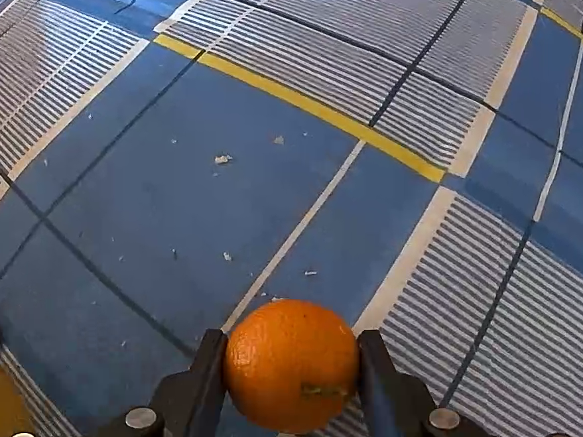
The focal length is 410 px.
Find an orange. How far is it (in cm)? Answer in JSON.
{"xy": [290, 371], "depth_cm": 9.7}
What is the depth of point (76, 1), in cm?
22.0
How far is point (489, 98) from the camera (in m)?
0.167
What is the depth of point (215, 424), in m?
0.091
